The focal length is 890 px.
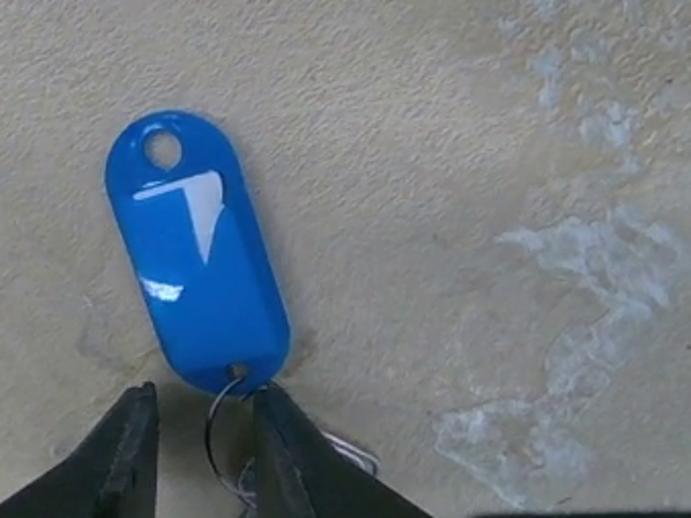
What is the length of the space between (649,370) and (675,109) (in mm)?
47

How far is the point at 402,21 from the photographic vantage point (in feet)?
0.467

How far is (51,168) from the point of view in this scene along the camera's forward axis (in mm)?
139

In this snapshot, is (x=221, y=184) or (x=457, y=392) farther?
(x=457, y=392)

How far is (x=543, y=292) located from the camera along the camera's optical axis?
0.525 ft

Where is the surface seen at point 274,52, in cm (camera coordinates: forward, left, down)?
(14.0, 1.2, -3.3)

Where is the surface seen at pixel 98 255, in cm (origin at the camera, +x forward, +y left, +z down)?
(14.5, 4.2, -0.1)

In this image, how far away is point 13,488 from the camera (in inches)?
6.06

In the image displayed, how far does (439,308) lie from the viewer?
0.517 ft

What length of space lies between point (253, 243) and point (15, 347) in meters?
0.045

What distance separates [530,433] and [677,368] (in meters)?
0.028

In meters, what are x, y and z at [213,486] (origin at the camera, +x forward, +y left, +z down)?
(0.160, 0.024, 0.041)

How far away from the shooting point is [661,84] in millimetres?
153

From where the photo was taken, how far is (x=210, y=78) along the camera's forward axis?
139 millimetres

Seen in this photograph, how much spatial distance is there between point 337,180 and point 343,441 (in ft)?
0.154

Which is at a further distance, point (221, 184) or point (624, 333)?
point (624, 333)

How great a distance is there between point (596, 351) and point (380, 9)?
0.236ft

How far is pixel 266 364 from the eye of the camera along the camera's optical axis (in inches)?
5.90

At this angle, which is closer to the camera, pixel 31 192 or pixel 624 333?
pixel 31 192

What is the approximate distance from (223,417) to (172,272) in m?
0.030

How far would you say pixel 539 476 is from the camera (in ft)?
0.560
